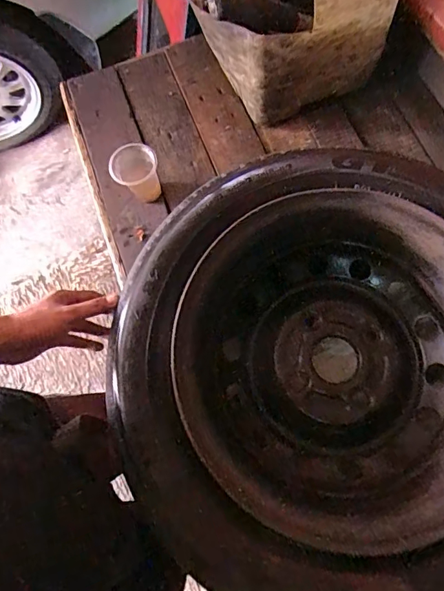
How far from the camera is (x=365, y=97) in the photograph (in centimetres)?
76.1

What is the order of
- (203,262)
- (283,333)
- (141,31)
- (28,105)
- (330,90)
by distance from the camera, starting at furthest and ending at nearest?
(28,105) > (141,31) > (330,90) > (283,333) > (203,262)

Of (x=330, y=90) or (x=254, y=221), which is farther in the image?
(x=330, y=90)

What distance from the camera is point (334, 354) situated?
647 mm

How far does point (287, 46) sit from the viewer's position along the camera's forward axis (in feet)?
2.00

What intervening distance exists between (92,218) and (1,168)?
15.48 inches

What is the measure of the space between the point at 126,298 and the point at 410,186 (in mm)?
378

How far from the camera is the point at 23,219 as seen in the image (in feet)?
5.30

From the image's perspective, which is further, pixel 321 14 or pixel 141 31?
pixel 141 31

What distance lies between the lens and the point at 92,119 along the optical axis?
80.5cm

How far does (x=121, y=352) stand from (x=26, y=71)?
1.29 m

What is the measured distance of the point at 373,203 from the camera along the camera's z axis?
541 millimetres

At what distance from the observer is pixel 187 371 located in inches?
20.91

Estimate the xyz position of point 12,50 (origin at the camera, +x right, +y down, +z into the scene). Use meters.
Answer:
(-0.630, -0.743, 1.342)

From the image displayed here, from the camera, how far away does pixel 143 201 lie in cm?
75.1

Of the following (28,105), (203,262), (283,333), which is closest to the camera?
(203,262)

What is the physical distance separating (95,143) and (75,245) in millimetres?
793

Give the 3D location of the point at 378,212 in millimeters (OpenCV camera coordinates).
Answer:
(196, -105, 546)

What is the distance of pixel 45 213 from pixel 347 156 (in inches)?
51.78

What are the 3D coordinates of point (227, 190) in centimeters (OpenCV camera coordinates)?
(0.8, -13.5, 56.4)

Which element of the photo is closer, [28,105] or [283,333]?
[283,333]

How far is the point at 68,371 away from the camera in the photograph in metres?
1.35

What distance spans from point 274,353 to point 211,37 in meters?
0.49
